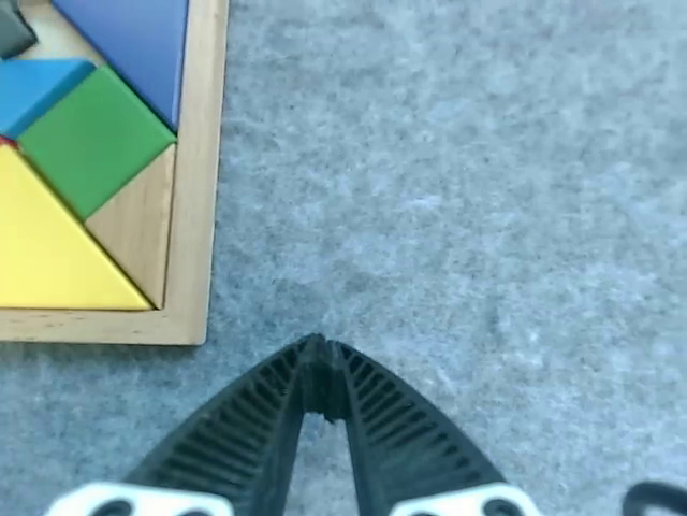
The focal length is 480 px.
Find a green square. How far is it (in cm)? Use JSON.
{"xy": [91, 141], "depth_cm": 14.1}
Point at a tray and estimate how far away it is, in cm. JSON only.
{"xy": [205, 161], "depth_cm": 14.2}
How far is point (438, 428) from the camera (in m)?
0.094
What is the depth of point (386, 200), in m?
0.144
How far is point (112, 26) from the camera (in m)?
0.148
